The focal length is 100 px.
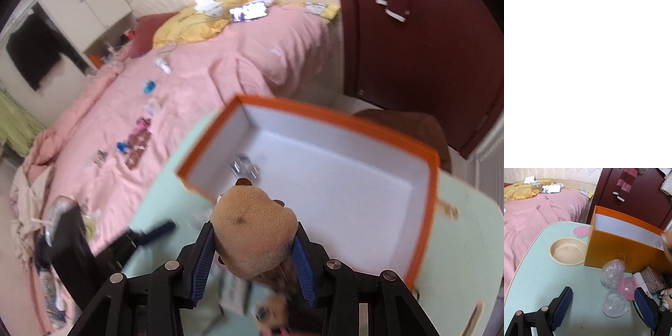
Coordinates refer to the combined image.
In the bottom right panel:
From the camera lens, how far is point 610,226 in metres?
0.240

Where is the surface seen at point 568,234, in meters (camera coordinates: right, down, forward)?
(-0.045, -0.039, 0.223)

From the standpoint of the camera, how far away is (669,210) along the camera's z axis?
669 mm

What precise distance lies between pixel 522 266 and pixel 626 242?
0.540 ft

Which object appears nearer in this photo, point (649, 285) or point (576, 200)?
point (649, 285)

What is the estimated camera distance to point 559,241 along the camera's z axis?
0.664 feet

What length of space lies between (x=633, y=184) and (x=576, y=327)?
95.5 cm

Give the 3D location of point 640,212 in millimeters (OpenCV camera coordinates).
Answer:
(476, -391, 794)

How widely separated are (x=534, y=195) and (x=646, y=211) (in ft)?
3.148

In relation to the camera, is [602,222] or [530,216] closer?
[602,222]

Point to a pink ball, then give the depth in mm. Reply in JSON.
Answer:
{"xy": [627, 286], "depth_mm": 130}

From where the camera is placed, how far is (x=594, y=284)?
0.138 m

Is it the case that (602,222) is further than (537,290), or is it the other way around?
(602,222)

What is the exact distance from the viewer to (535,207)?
0.393 metres

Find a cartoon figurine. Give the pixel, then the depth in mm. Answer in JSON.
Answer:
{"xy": [670, 299], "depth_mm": 101}

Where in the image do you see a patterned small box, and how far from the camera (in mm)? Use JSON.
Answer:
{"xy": [652, 282], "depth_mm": 118}

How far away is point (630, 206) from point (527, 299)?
0.954 meters

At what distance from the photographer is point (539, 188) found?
60.4cm

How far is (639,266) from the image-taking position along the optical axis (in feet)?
0.505

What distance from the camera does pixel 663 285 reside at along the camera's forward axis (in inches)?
4.55
